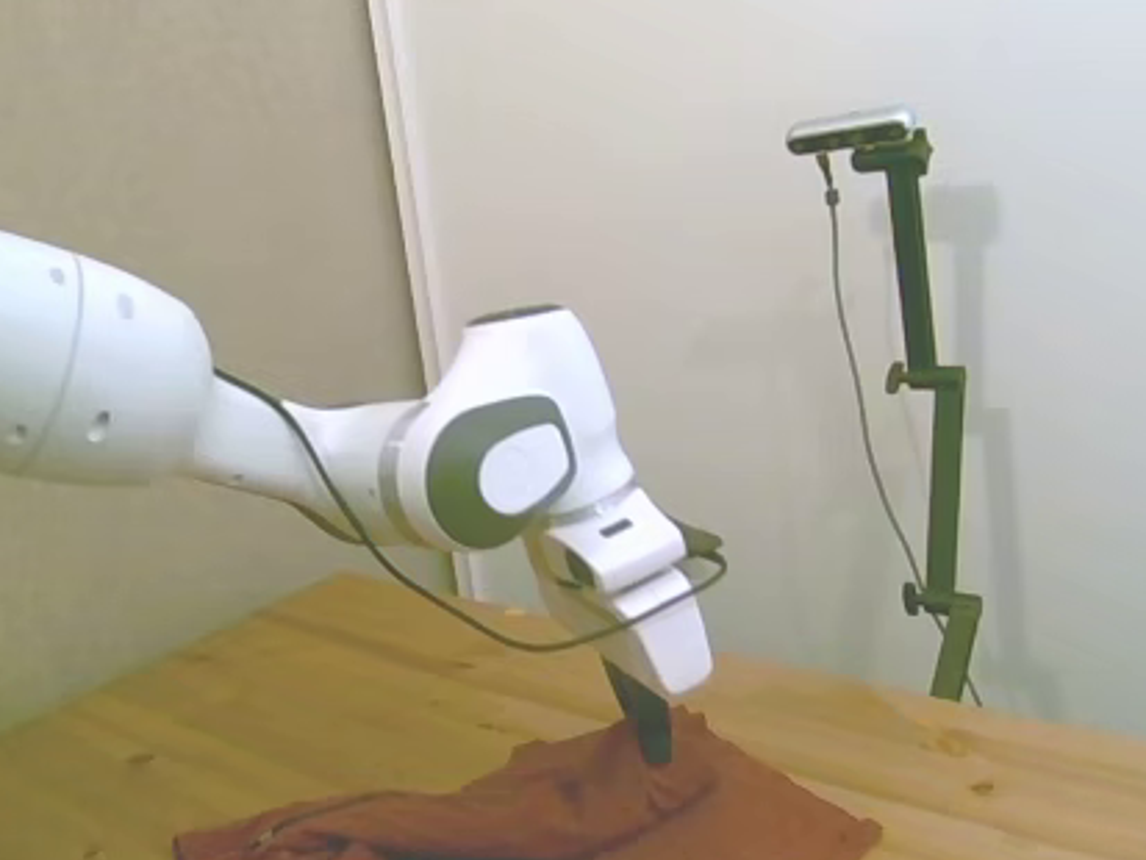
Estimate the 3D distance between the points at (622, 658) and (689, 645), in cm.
6.9
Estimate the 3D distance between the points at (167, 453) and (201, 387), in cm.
3.5
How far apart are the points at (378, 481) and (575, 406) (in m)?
0.133
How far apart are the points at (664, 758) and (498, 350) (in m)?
0.332
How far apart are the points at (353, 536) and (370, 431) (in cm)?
8.1
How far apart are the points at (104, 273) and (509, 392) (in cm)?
25.2
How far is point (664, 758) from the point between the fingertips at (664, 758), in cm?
1.1
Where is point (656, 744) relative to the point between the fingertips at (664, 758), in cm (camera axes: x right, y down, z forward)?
-0.9, -1.5, -1.8
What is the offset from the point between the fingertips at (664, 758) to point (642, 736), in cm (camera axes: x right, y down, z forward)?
-1.8, -1.9, -1.1
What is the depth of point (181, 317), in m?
0.516
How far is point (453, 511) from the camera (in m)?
0.625
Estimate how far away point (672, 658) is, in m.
0.674
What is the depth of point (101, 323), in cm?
47.9
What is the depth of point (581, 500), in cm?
70.1
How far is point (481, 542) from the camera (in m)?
0.640
